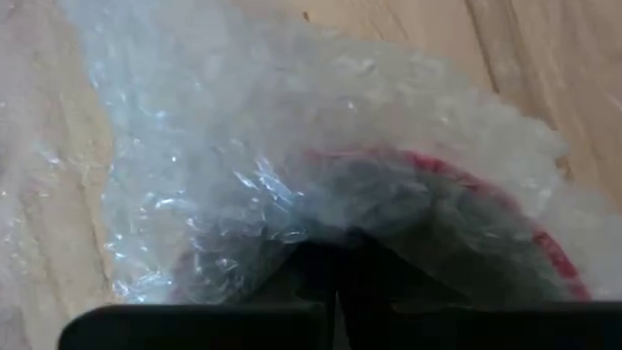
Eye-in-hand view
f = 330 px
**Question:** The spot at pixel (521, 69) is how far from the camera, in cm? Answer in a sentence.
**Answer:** In camera coordinates, the spot at pixel (521, 69) has a depth of 13.3 cm.

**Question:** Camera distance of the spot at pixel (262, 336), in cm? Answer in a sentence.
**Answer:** The spot at pixel (262, 336) is at a depth of 3.4 cm.

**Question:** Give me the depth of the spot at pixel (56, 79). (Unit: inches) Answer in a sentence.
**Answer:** From where the picture was taken, the spot at pixel (56, 79) is about 7.3 in away.

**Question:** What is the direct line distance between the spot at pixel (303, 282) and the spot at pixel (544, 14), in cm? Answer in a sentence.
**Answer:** The distance from the spot at pixel (303, 282) to the spot at pixel (544, 14) is 14.1 cm.

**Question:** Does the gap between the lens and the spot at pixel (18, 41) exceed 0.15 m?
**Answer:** yes

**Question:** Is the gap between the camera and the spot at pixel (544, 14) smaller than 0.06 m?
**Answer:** no

